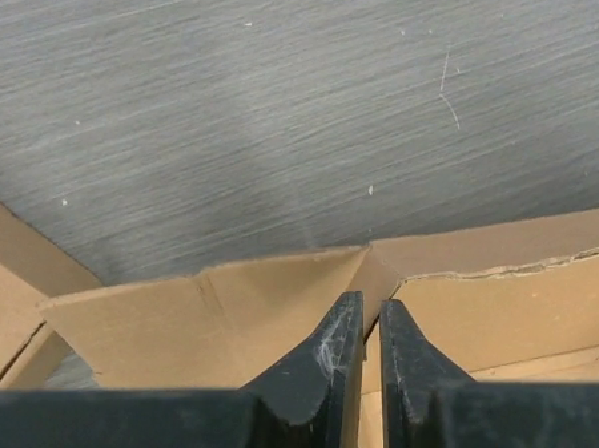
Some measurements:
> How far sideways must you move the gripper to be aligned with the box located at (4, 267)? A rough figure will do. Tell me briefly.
193 mm left or so.
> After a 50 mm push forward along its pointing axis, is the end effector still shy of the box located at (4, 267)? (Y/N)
Y
